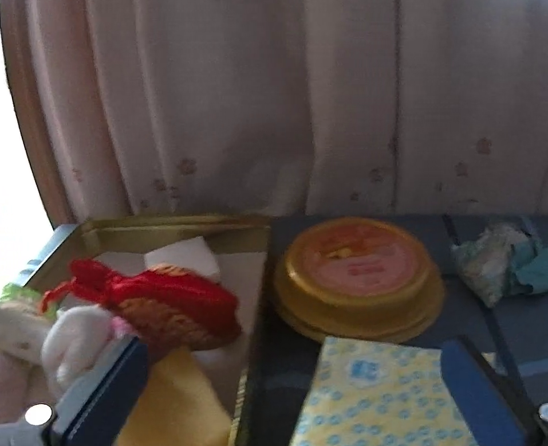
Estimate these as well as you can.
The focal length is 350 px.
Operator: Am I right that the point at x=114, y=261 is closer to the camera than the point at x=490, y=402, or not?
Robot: No
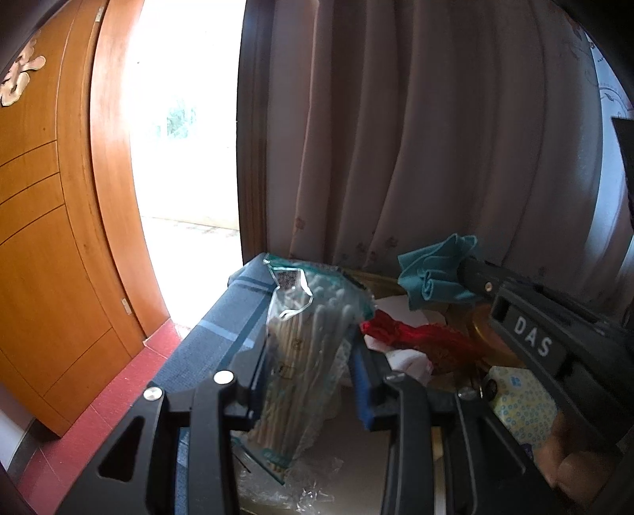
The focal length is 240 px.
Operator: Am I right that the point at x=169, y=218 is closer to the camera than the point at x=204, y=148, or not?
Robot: No
